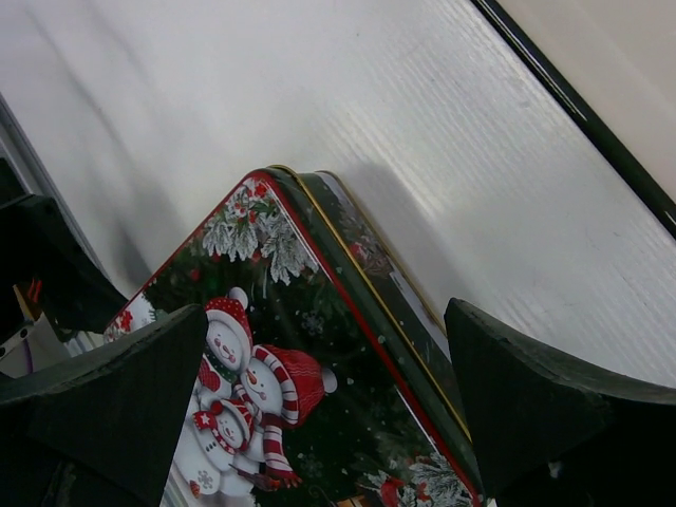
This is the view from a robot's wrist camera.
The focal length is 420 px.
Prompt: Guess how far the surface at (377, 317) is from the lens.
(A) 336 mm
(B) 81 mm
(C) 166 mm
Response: (C) 166 mm

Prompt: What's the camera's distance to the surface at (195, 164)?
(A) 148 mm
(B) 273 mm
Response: (B) 273 mm

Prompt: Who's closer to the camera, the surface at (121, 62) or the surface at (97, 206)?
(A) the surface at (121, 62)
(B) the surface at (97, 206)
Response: (A) the surface at (121, 62)

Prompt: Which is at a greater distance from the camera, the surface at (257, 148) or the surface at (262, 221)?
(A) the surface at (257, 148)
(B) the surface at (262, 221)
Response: (A) the surface at (257, 148)

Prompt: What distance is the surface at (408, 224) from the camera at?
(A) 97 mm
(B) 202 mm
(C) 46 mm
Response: (B) 202 mm

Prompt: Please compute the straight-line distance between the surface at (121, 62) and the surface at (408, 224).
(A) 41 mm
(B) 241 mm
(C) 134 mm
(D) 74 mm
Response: (B) 241 mm

